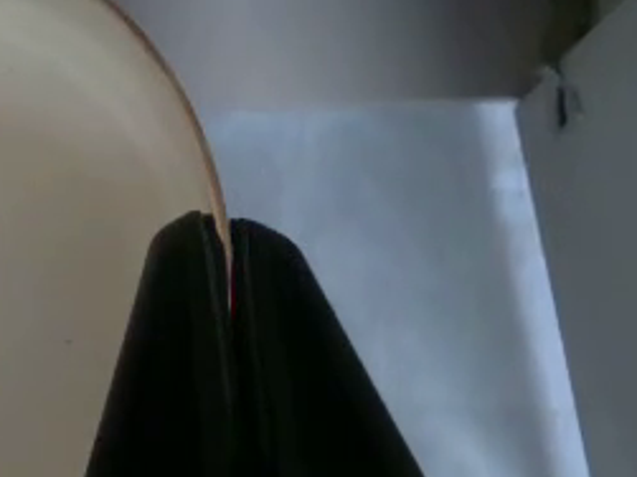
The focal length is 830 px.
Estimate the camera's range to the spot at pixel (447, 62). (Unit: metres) 0.667
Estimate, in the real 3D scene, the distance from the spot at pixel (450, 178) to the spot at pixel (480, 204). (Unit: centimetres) 3.5
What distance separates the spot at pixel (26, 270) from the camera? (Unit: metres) 0.244
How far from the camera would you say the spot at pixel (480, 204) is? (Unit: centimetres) 78.4
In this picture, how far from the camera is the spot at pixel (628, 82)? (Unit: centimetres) 47.9
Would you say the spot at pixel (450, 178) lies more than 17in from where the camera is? yep
